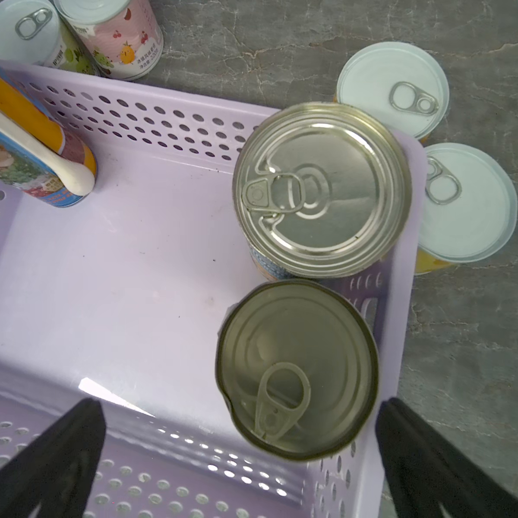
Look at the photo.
Q: Say how far the basket seen at <61, 304> is from the dull-topped can seen at <115, 27>. In inches, please. Tell me briefly.
A: ~9 inches
Q: Measure the width of the pale-lidded tin seen at <323, 175> from the image. In inches, please. Tell me briefly.
A: Around 3 inches, I'd say.
